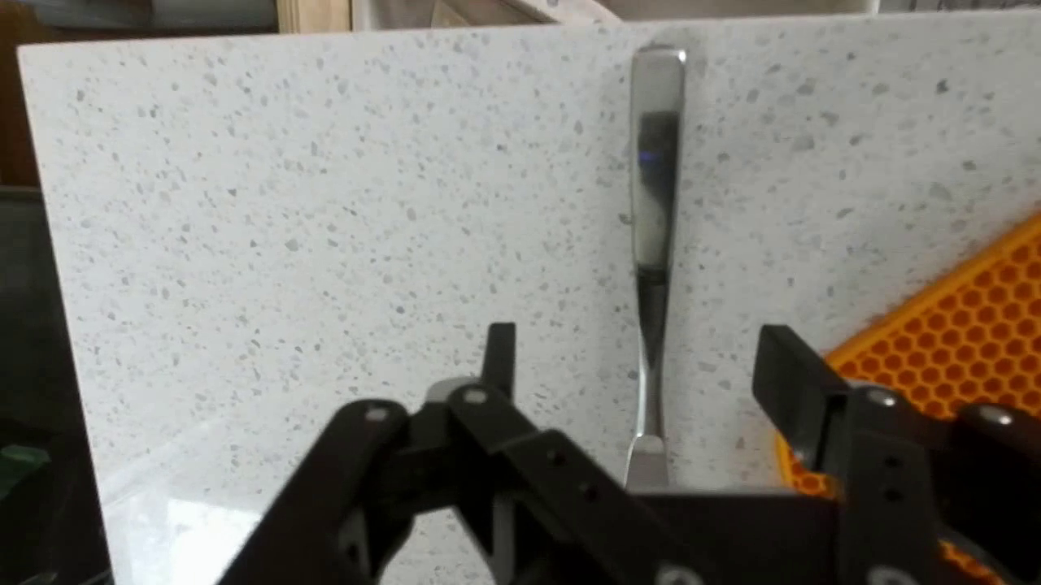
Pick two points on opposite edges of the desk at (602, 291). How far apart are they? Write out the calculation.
True size ≈ 31.4 cm
Endpoints: (65, 315), (929, 278)
Apparent size = √((929 − 65)² + (315 − 278)²) = 865 px
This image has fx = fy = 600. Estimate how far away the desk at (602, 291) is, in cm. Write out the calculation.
Distance from the camera = focal length × true size ÷ apparent size = 600 × 31.4 ÷ 865 = 21.8 cm
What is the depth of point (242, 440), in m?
0.242
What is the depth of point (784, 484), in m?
0.190
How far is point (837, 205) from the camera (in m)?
0.169
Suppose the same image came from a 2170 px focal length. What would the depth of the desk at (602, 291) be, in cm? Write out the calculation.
Distance from the camera = focal length × true size ÷ apparent size = 2170 × 31.4 ÷ 865 = 78.8 cm
